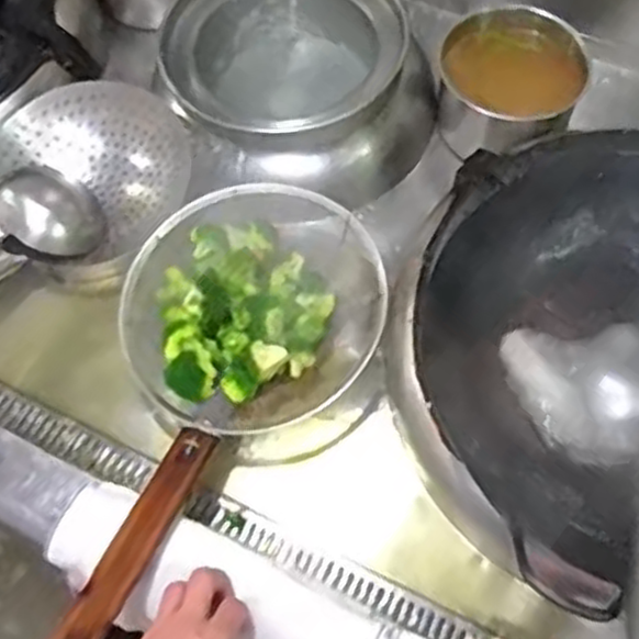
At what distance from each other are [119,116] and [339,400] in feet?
1.519

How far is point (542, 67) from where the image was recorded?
0.971 m

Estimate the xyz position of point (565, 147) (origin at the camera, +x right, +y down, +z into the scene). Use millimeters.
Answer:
(283, -197, 873)

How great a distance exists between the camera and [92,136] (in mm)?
1049

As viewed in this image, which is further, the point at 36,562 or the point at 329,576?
the point at 36,562

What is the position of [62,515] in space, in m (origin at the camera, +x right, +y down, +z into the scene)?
(-0.235, 0.177, 0.796)

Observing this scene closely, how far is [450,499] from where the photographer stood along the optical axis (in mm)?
831

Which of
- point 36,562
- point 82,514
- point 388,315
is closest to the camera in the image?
point 82,514

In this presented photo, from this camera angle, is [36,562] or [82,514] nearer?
[82,514]

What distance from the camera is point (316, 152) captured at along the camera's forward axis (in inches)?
39.59

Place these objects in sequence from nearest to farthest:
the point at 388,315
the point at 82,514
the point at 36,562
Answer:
1. the point at 82,514
2. the point at 388,315
3. the point at 36,562

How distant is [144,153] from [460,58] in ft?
1.413

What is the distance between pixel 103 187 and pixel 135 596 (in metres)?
0.524

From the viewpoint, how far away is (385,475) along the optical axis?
90.8 centimetres

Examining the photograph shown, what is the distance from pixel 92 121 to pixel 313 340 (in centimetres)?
42.8

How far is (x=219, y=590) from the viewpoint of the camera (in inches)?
28.57

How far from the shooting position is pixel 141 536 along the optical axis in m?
0.757

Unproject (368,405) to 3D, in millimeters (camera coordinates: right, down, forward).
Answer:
(60, 95, 935)

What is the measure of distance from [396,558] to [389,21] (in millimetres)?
632

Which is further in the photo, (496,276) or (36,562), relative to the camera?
(36,562)

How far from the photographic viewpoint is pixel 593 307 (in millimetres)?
846

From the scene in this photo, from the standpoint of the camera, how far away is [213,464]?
2.949ft

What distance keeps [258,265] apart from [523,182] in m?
0.321
